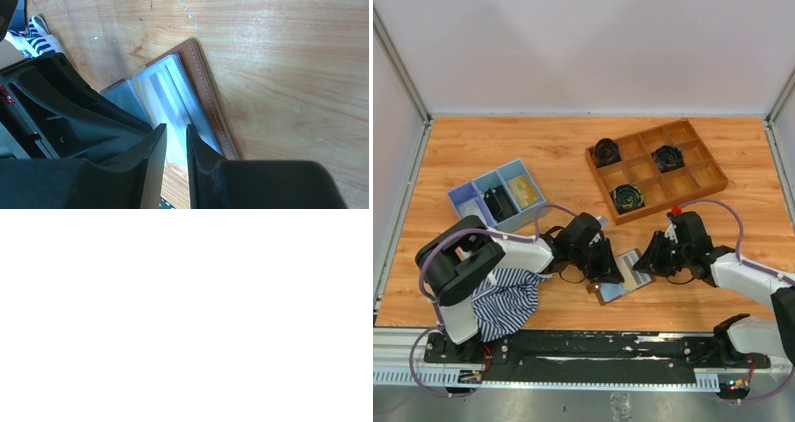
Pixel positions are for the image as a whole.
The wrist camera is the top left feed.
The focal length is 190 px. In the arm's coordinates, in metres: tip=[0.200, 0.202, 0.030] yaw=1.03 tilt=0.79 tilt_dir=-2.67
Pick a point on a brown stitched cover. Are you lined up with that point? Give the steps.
Brown stitched cover: pixel (204, 83)
Where the gripper would land, going straight down: (184, 122)
Gap right in the image ≈ 0.016 m
Gap up in the image ≈ 0.038 m
Image right, in the arm's axes = (cos(yaw), sin(yaw)) = (cos(1.03), sin(1.03)) = (0.515, 0.857)
Image up, in the arm's axes = (-sin(yaw), cos(yaw)) = (-0.857, 0.515)
Move = gap right × image right + gap up × image up = 0.016 × (0.515, 0.857) + 0.038 × (-0.857, 0.515) = (-0.024, 0.033) m
New position = tip + move = (0.200, 0.202) + (-0.024, 0.033) = (0.176, 0.235) m
Distance to move = √((-0.024)² + 0.033²) = 0.041 m
Lined up (within 0.02 m)? 0.041 ≥ 0.02, so no
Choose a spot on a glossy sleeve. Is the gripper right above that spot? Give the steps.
Glossy sleeve: pixel (165, 93)
Where the gripper would land, going straight down: (184, 122)
Gap right in the image ≈ -0.019 m
Gap up in the image ≈ 0.021 m
Image right, in the arm's axes = (cos(yaw), sin(yaw)) = (cos(1.03), sin(1.03)) = (0.515, 0.857)
Image up, in the arm's axes = (-sin(yaw), cos(yaw)) = (-0.857, 0.515)
Move = gap right × image right + gap up × image up = -0.019 × (0.515, 0.857) + 0.021 × (-0.857, 0.515) = (-0.028, -0.005) m
New position = tip + move = (0.200, 0.202) + (-0.028, -0.005) = (0.172, 0.197) m
Distance to move = √((-0.028)² + (-0.005)²) = 0.028 m
Lined up (within 0.02 m)? 0.028 ≥ 0.02, so no
